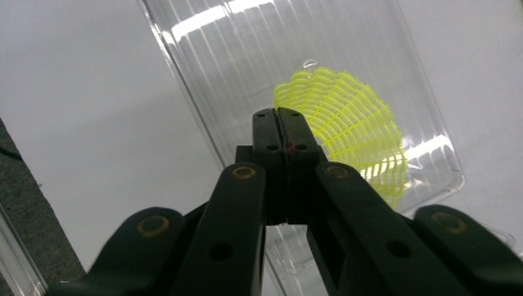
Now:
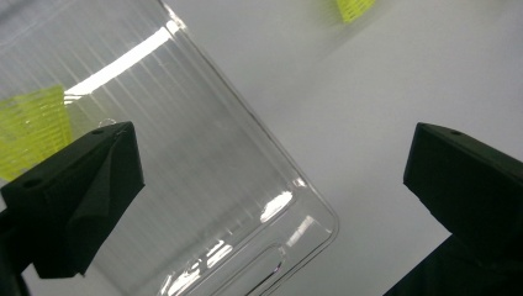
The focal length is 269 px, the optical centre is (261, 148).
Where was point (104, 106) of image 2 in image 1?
[309, 44]
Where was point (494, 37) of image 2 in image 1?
out of view
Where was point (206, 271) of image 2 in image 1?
hidden
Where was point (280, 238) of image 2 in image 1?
hidden
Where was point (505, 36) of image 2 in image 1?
out of view
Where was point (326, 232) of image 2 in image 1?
hidden
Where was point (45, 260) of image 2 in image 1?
on the gripper
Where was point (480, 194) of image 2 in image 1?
on the gripper
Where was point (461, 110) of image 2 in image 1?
out of view
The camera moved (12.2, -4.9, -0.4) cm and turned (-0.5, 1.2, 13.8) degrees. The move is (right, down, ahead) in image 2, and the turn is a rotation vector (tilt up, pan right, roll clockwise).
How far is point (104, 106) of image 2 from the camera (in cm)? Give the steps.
Same point in image 1: (309, 44)
Lens distortion: small
Corrected for the turn = (309, 44) rotated by (0.5, -1.2, -13.8) degrees = (277, 34)
Shift in x = 277 - 104 = 173 px
Pixels from centre = 277 - 261 = 16 px
Depth = (focal length × move right - pixels from centre × move ahead) / shift = (269 × 12.2 - 16 × (-0.4)) / 173 = (3281.8 - (-6.4)) / 173 = 3288.2 / 173 = 19.0 cm
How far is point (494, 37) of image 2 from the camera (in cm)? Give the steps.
Same point in image 1: out of view, so can't triangulate
Depth ≈ 22.6 cm
